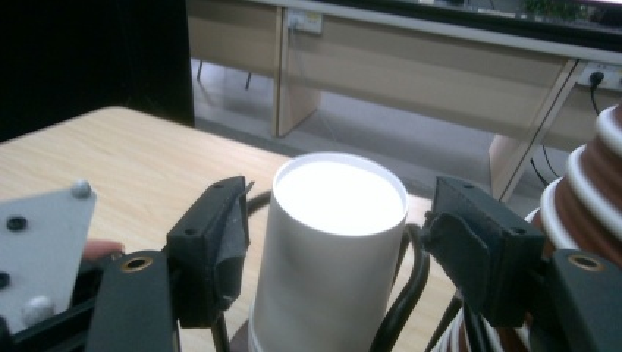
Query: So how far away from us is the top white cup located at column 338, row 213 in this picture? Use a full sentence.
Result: From where the picture was taken, the top white cup located at column 338, row 213 is about 94mm away.
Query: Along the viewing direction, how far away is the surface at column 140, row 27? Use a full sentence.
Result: Measured from the camera, the surface at column 140, row 27 is 1148mm away.
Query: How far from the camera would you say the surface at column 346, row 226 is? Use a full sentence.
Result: Seen from the camera, the surface at column 346, row 226 lies at a depth of 92mm.
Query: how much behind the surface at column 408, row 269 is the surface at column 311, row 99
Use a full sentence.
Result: Relative to the surface at column 408, row 269, the surface at column 311, row 99 is further back by 1683mm.
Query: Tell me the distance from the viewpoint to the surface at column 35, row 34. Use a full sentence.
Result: The surface at column 35, row 34 sits 996mm from the camera.
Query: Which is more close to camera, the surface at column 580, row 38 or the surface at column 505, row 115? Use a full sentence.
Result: When the surface at column 580, row 38 and the surface at column 505, row 115 are compared by distance to the camera, the closer is the surface at column 580, row 38.
